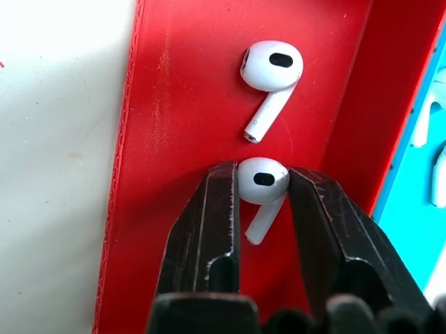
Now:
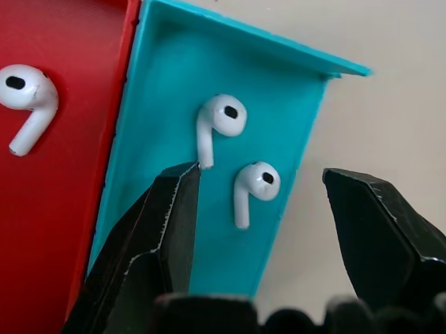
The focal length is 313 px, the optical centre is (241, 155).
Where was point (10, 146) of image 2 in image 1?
[247, 130]
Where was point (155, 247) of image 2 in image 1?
on the gripper
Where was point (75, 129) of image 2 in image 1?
[301, 112]
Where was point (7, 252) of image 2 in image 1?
hidden
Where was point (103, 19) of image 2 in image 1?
out of view
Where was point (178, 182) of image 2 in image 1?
on the gripper
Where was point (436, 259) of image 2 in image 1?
on the gripper
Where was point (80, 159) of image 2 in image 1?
[302, 143]
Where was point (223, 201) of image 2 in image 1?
[421, 180]
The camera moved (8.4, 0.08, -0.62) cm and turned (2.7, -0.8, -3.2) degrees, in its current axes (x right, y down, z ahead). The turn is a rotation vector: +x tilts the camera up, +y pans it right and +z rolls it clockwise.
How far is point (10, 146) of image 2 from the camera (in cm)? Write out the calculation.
Match in image 1: (247, 130)
Lens distortion: small
With the camera's turn undone = (247, 130) rotated by (-2.7, 0.8, 3.2) degrees = (252, 145)
Disparity in x = 252 - 10 = 242 px
Pixels from centre = 252 - 241 = 11 px
Depth = (focal length × move right - pixels from centre × move ahead) / disparity = (313 × 8.4 - 11 × (-0.62)) / 242 = (2629.2 - (-6.82)) / 242 = 2636.02 / 242 = 10.9 cm
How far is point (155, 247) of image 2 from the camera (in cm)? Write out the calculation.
Match in image 1: it moves with the camera, so can't triangulate
Depth ≈ 6.1 cm
